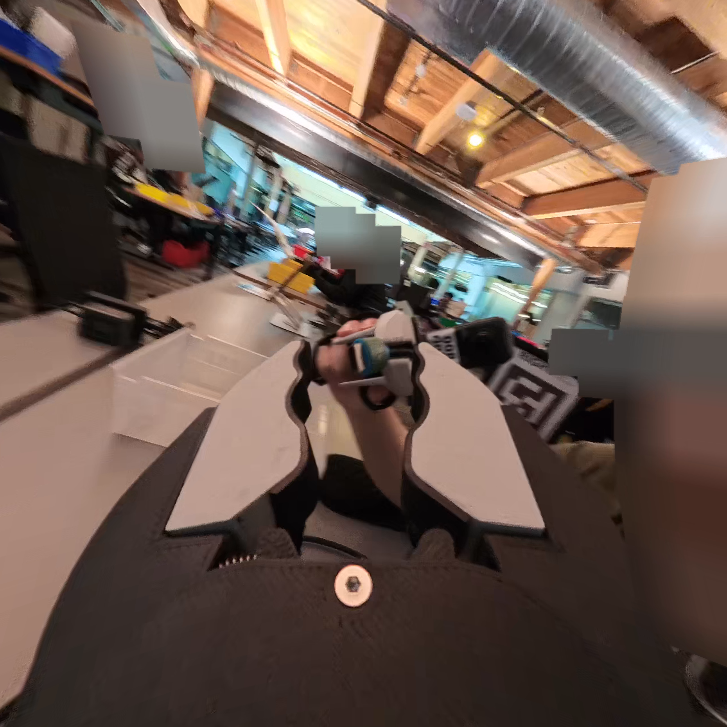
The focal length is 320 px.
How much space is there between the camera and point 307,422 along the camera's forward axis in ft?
2.168

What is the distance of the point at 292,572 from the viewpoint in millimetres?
51

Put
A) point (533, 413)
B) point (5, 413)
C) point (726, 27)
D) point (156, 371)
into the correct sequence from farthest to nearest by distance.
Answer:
point (726, 27) → point (533, 413) → point (156, 371) → point (5, 413)

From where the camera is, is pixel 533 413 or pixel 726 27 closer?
pixel 533 413

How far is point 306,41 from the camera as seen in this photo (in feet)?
14.767

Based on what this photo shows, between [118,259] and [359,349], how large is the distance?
4.250ft

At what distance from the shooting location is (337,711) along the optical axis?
0.038 meters

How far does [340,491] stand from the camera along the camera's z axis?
1.556 feet

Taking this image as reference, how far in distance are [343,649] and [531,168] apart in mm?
5569

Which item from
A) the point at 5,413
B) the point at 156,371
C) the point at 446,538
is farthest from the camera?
the point at 156,371

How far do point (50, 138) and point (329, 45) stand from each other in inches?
140.82

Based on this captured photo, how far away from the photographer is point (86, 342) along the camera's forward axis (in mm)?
588

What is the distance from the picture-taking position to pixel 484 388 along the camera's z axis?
99 millimetres

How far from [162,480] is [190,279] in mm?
4589

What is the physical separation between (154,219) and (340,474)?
178.52 inches

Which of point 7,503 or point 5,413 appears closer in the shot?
point 7,503

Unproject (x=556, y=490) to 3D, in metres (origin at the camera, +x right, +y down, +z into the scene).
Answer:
(0.042, 0.028, 0.068)

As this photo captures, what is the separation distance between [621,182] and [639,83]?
2.916 meters

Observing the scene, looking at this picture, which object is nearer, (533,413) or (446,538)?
(446,538)

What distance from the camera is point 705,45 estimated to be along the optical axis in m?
2.323

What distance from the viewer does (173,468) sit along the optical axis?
74 millimetres

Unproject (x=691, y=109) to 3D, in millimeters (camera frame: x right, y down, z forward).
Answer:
(2150, -1659, 2084)

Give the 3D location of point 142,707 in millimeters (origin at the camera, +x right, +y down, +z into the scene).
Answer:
(-27, 43, 38)
